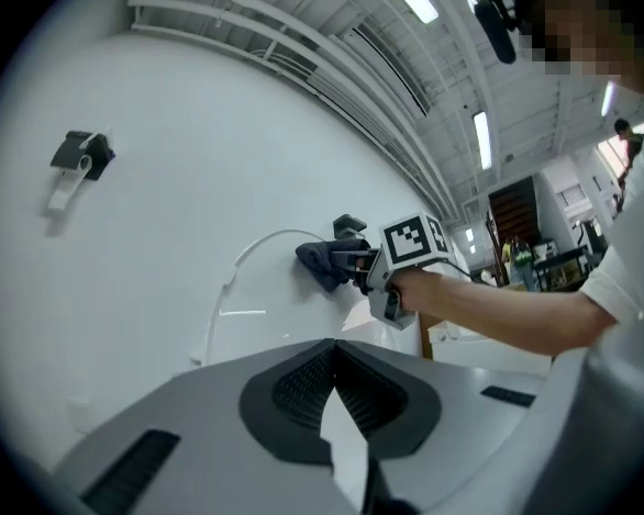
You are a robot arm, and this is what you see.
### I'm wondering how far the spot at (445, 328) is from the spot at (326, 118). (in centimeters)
185.9 centimetres.

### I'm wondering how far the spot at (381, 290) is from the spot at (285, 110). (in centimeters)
129.8 centimetres.

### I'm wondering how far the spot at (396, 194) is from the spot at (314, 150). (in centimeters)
114.1 centimetres.

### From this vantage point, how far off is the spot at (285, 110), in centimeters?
90.6 centimetres.

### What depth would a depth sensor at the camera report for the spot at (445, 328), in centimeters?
70.6 centimetres.

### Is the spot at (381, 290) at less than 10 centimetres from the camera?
No.

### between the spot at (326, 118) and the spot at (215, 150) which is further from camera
The spot at (326, 118).

